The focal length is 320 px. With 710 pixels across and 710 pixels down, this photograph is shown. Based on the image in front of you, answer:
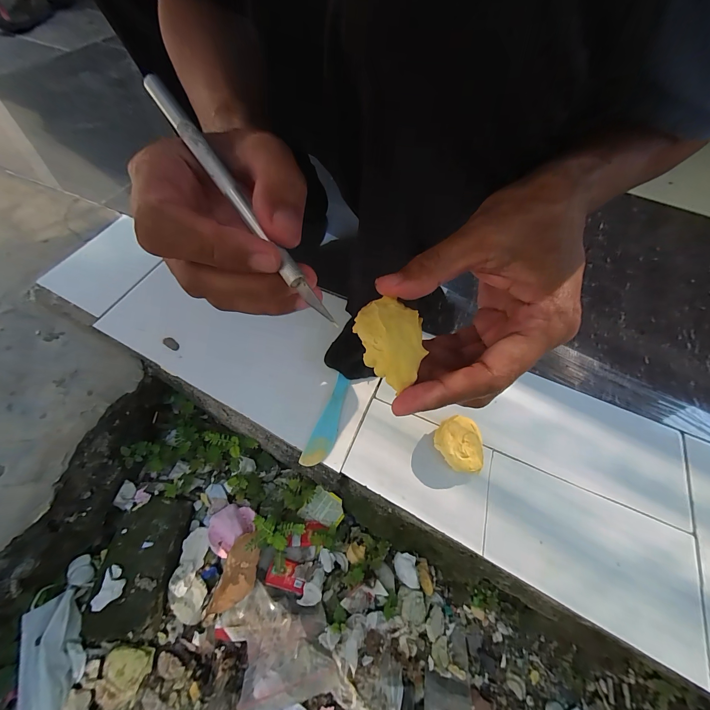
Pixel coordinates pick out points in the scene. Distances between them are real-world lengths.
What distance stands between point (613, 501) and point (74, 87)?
135.3 cm

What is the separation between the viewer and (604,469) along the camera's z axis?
40.3 centimetres

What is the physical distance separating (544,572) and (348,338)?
0.34 metres

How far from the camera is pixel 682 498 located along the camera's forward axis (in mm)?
392

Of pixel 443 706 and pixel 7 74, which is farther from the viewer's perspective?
pixel 7 74

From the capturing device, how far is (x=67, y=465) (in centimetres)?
37.2

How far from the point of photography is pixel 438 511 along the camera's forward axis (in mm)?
360

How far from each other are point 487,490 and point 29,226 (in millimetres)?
813

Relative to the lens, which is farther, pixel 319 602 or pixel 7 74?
pixel 7 74

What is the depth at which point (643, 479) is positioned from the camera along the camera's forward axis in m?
0.40

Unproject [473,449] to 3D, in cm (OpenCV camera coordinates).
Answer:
(13.7, 10.9, 37.0)

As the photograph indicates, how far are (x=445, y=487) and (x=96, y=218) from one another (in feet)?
2.29

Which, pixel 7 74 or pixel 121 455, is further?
pixel 7 74

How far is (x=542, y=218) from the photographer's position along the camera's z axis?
0.15m

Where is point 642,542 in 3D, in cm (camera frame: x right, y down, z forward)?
(32.6, 21.2, 36.3)

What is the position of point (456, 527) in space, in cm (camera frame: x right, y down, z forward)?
(11.2, 19.0, 35.4)

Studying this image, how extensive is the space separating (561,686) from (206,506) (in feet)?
1.78

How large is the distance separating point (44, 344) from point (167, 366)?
18.2 centimetres

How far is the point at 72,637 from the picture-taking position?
39.0 centimetres

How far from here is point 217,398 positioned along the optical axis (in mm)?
410

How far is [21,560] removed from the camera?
35.3 cm
